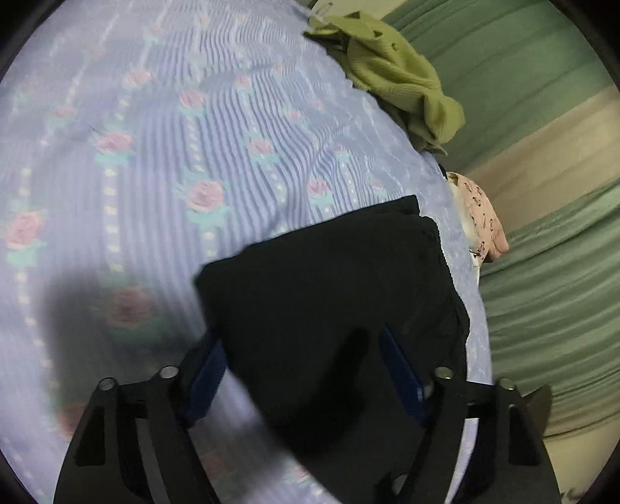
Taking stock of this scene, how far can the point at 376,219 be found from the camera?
18.4 centimetres

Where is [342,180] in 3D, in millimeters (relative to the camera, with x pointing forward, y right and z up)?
(213, 34, 77)

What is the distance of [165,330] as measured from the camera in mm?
88

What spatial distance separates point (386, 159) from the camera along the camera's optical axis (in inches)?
12.05

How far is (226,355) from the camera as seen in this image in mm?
105

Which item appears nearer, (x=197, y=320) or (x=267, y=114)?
(x=197, y=320)

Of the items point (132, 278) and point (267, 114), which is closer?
point (132, 278)

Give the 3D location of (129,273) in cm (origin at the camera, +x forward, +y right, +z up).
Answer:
(8.5, -7.9, -0.5)

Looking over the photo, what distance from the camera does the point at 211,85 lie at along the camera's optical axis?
0.475 ft

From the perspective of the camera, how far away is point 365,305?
145 mm

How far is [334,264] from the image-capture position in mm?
138

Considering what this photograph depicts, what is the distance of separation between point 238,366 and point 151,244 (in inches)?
2.83

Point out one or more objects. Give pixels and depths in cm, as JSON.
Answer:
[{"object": "pink patterned cloth", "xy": [481, 221], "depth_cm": 75.4}, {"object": "lilac striped rose sheet", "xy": [154, 155], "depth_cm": 10.5}, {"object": "crumpled olive-green garment", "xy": [403, 78], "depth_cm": 38.7}]

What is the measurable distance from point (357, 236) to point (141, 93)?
0.620 feet

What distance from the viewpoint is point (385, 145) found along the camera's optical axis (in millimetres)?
332

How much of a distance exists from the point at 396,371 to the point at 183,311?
0.318 ft

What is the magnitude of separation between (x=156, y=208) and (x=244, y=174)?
6.2cm

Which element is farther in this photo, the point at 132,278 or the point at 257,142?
the point at 257,142
